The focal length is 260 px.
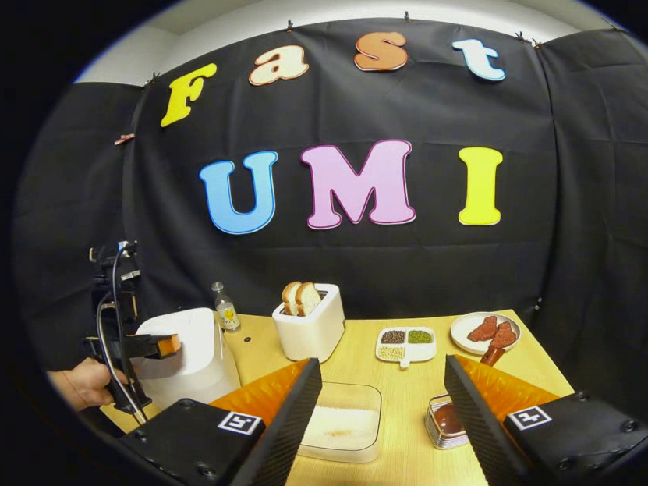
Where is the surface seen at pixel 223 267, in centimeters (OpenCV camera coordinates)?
(-41.2, 10.5, 94.9)

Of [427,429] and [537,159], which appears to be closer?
[427,429]

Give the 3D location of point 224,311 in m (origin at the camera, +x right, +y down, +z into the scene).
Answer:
(-0.334, 0.244, 0.744)

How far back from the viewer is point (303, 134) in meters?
0.780

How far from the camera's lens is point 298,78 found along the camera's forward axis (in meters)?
0.731

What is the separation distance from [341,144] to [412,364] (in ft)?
2.492

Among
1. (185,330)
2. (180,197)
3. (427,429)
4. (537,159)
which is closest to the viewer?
(427,429)

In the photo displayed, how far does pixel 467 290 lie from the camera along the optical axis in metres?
0.781

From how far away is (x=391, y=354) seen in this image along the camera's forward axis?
1.798 feet

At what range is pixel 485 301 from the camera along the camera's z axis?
2.541 ft

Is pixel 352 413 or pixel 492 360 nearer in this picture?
pixel 492 360

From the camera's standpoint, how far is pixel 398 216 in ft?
2.555

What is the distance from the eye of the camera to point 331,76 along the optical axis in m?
0.707

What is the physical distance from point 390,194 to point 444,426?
723 millimetres

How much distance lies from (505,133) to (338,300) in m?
0.859

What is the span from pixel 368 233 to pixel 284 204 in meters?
0.311

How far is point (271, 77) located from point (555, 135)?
1.140 metres

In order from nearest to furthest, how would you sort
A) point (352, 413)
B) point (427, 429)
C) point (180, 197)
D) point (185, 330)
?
1. point (427, 429)
2. point (352, 413)
3. point (185, 330)
4. point (180, 197)

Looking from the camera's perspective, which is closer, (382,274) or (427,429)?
(427,429)

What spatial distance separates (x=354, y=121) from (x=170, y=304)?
1.147m

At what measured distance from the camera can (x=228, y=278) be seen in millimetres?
955

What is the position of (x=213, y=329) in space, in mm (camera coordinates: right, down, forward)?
(-252, 205, 478)

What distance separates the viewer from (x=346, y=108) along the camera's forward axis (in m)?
0.728
